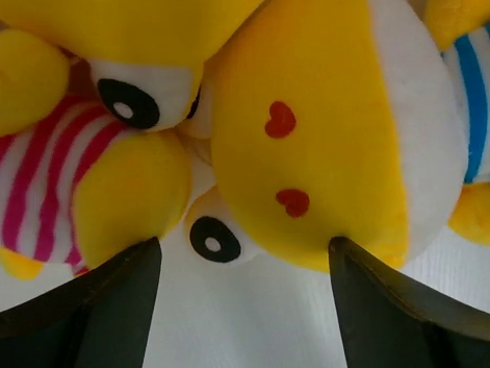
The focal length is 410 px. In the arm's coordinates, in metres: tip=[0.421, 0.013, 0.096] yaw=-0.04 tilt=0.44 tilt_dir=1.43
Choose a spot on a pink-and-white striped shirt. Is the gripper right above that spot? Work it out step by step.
Pink-and-white striped shirt: at (14, 180)
Spot straight below the gripper: (241, 230)
Offset right in the image ≈ -0.077 m
Offset up in the image ≈ 0.028 m
Image right, in the arm's axes = (cos(yaw), sin(yaw)) = (cos(-0.04), sin(-0.04)) = (0.999, -0.040)
Image up, in the arm's axes = (-sin(yaw), cos(yaw)) = (0.040, 0.999)
Move = offset right · image right + offset up · image up = -0.077 · (0.999, -0.040) + 0.028 · (0.040, 0.999) = (-0.076, 0.031) m
New position = tip + move = (0.421, 0.013) + (-0.076, 0.031) = (0.345, 0.044) m
Length of the move = √((-0.076)² + 0.031²) = 0.082 m
Lined up (within 0.02 m)? 0.082 ≥ 0.02, so no
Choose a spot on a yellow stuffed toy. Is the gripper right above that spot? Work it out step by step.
Yellow stuffed toy: at (148, 10)
Spot straight below the gripper: (241, 230)
Offset right in the image ≈ -0.024 m
Offset up in the image ≈ 0.080 m
Image right, in the arm's axes = (cos(yaw), sin(yaw)) = (cos(-0.04), sin(-0.04)) = (0.999, -0.040)
Image up, in the arm's axes = (-sin(yaw), cos(yaw)) = (0.040, 0.999)
Move = offset right · image right + offset up · image up = -0.024 · (0.999, -0.040) + 0.080 · (0.040, 0.999) = (-0.021, 0.081) m
New position = tip + move = (0.421, 0.013) + (-0.021, 0.081) = (0.400, 0.094) m
Length of the move = √((-0.021)² + 0.081²) = 0.084 m
Lined up (within 0.02 m)? 0.084 ≥ 0.02, so no
